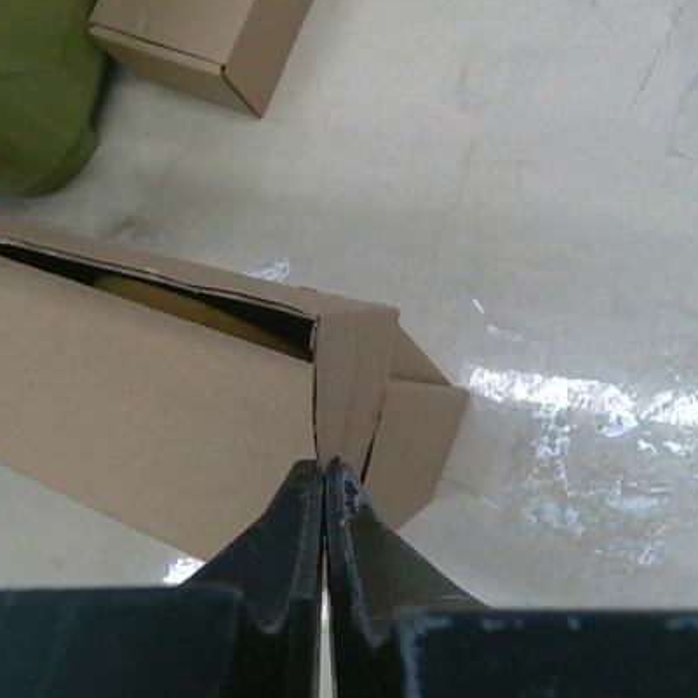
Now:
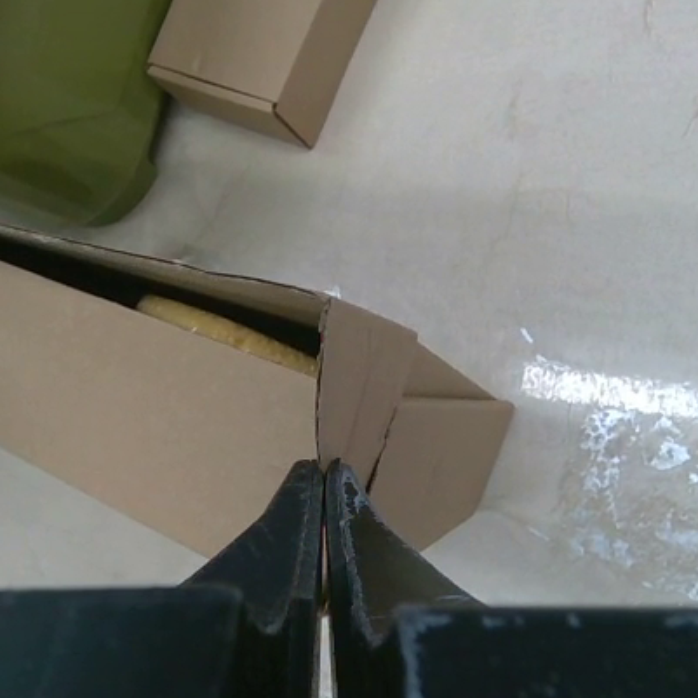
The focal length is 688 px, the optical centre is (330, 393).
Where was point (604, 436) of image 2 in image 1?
[555, 405]
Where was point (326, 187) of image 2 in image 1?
[275, 156]
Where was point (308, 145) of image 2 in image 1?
[258, 114]
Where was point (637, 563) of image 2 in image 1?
[588, 530]
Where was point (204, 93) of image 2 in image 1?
[149, 54]
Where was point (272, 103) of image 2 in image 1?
[220, 65]
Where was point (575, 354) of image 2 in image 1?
[526, 324]
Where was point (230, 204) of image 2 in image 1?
[176, 174]
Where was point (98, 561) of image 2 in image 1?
[34, 546]
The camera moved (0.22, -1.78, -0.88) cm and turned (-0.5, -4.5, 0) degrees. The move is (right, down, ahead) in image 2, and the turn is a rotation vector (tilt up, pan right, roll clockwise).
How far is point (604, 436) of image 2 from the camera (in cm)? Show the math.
Match in image 1: (555, 405)
Lens distortion: small
Without the rotation = (555, 405) rotated by (0.5, 4.5, 0) degrees = (616, 399)
Disparity in y = 399 - 436 = -37 px
Pixels from centre = 399 - 393 = 6 px
Depth = (focal length * move down - pixels from centre * move ahead) / disparity = (688 * (-1.78) - 6 * (-0.88)) / (-37) = (-1224.64 - (-5.28)) / (-37) = -1219.36 / (-37) = 33.0 cm
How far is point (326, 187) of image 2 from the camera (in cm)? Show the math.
Match in image 1: (275, 156)
Lens distortion: small
Without the rotation = (275, 156) rotated by (0.5, 4.5, 0) degrees = (329, 150)
Disparity in y = 150 - 187 = -37 px
Pixels from centre = 150 - 393 = -243 px
Depth = (focal length * move down - pixels from centre * move ahead) / disparity = (688 * (-1.78) - (-243) * (-0.88)) / (-37) = (-1224.64 - 213.84) / (-37) = -1438.48 / (-37) = 38.9 cm
